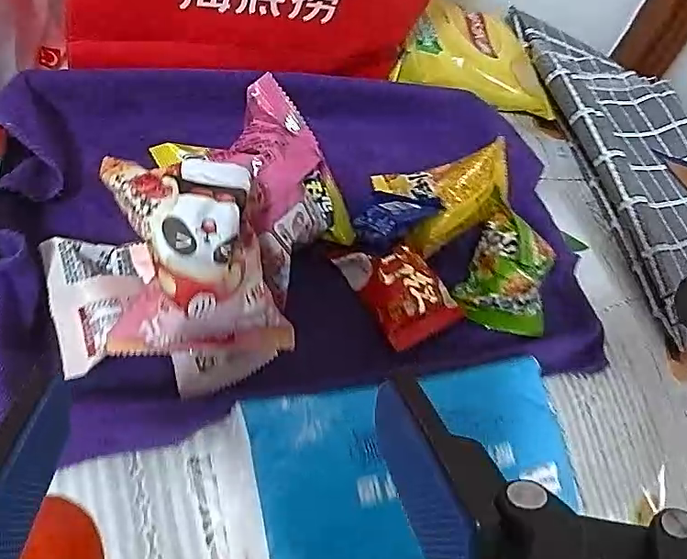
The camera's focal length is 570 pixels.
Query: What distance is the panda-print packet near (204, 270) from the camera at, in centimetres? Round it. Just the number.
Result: 21
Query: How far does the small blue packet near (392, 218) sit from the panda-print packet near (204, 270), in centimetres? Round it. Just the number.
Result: 14
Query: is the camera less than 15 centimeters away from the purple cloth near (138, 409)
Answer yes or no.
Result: no
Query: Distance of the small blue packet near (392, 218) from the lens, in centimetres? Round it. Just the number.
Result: 32
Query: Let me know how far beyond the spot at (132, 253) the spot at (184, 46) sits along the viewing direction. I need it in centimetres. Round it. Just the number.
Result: 6
